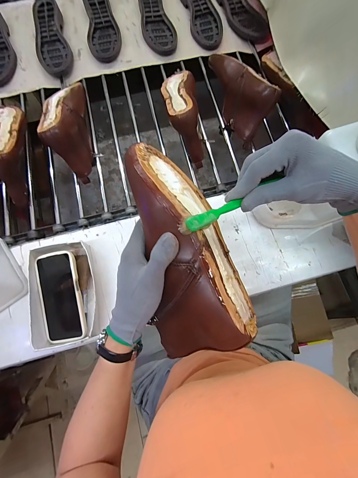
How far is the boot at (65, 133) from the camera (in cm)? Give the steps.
Edge pixels: (74, 83), (86, 184)
Actual span ≈ 24.6 cm
Span in the image = √((86 − 74)² + (184 − 83)²) = 102 px
Focal length ≈ 230 px
Distance = focal length × actual span / span in the image = 230 × 24.6 / 102 = 55.5 cm
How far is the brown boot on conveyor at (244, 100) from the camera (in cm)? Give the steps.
Edge pixels: (208, 58), (275, 106)
Actual span ≈ 20.9 cm
Span in the image = √((275 − 208)² + (106 − 58)²) = 82 px
Distance = focal length × actual span / span in the image = 230 × 20.9 / 82 = 58.6 cm
